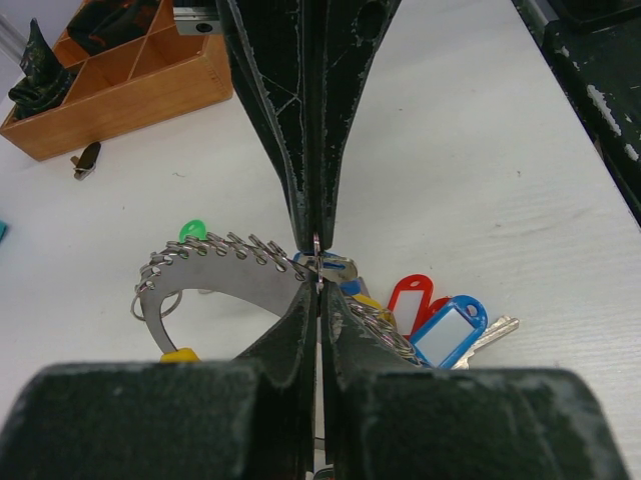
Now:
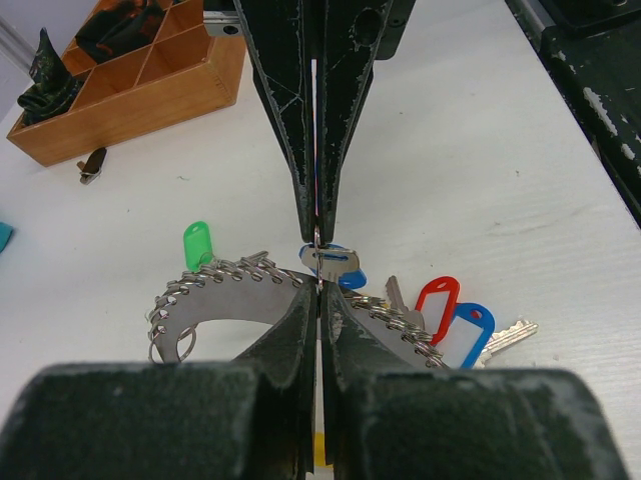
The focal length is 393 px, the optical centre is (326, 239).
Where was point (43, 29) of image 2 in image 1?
[33, 20]
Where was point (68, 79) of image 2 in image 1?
[60, 71]
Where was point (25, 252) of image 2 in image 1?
[19, 249]
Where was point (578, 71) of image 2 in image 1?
[582, 68]
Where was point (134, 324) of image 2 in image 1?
[130, 323]
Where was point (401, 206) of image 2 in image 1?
[400, 206]
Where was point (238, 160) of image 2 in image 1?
[235, 157]
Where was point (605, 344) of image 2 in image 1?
[606, 350]
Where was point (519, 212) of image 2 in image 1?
[520, 214]
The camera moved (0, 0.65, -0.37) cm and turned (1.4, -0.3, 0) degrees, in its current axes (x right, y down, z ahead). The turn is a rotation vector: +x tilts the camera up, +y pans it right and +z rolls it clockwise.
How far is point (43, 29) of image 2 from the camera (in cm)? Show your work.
Same point in image 1: (33, 20)
Lens distortion: small
Without the rotation = (33, 20) rotated by (-1.4, 0.3, 0) degrees = (40, 33)
Parallax in y = 33 - 29 = 4 px, too small to triangulate
Depth by eye ~ 40.6 cm
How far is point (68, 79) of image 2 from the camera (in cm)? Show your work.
Same point in image 1: (60, 71)
Lens distortion: small
Without the rotation = (60, 71) rotated by (-1.4, 0.3, 0) degrees = (66, 83)
Parallax in y = 83 - 79 = 4 px, too small to triangulate
Depth by eye ~ 42.4 cm
